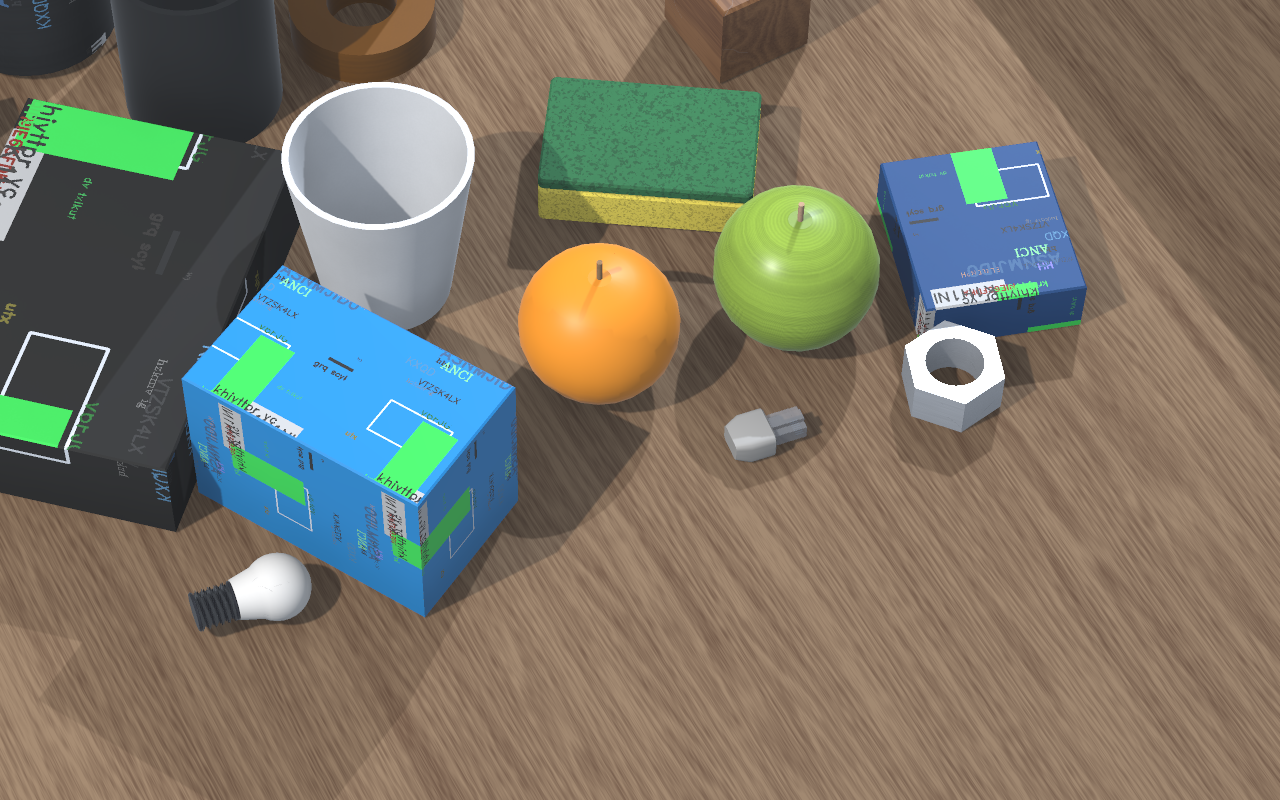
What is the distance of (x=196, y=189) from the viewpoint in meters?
1.50

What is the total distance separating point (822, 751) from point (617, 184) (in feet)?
0.92

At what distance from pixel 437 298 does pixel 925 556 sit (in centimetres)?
23.8

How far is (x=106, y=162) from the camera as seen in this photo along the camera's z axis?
4.959ft

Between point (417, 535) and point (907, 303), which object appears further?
point (907, 303)

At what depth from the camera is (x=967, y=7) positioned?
1.63 metres

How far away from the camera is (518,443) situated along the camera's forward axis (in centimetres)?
148.2

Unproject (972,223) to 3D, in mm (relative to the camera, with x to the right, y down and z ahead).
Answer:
(143, -76, 1521)

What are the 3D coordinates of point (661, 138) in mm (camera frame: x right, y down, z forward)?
(9, -114, 1546)

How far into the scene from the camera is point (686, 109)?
1.56m

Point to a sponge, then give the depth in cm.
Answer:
(647, 154), 154.0 cm

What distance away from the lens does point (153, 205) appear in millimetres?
1498

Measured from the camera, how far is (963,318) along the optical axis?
150.3cm

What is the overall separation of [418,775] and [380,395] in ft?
0.49

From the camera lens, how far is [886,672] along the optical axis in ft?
4.65

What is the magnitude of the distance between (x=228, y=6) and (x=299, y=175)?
8.4 centimetres

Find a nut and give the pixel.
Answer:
[955,354]

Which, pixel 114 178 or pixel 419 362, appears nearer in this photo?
pixel 419 362
